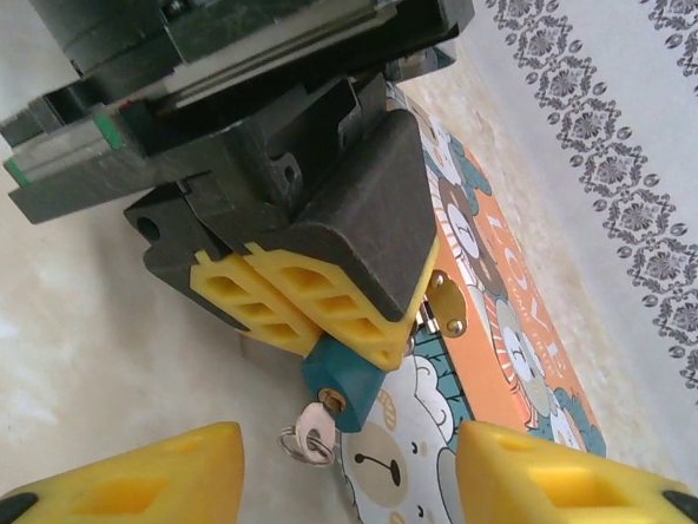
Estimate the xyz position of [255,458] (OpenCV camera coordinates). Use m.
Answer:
(-0.037, 0.078, 0.183)

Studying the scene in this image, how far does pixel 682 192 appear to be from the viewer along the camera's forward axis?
1.587ft

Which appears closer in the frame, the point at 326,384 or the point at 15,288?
the point at 326,384

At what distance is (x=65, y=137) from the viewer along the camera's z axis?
8.6 cm

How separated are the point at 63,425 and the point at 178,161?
0.374 ft

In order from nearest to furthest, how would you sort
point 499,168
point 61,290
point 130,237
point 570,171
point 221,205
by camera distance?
point 221,205 < point 61,290 < point 130,237 < point 499,168 < point 570,171

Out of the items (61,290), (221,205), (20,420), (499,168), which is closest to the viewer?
(221,205)

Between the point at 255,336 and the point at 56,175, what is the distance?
66 millimetres

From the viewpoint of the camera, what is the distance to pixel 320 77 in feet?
0.303

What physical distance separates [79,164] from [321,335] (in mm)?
70

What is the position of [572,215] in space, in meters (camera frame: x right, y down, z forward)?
(0.268, -0.056, 0.555)

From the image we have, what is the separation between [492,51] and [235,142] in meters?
0.624

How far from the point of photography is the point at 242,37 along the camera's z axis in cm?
6.6

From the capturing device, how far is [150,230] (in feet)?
0.339

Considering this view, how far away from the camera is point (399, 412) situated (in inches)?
6.27

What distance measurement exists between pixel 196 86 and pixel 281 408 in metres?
0.154

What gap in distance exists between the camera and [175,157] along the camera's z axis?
80mm

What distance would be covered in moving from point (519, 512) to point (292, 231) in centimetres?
5.7

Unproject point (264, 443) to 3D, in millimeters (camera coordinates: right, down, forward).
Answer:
(-35, 74, 188)

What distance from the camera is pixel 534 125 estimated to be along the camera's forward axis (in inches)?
22.73

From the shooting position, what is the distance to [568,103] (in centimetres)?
55.0

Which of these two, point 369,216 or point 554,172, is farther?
point 554,172

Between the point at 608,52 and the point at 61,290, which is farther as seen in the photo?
the point at 608,52
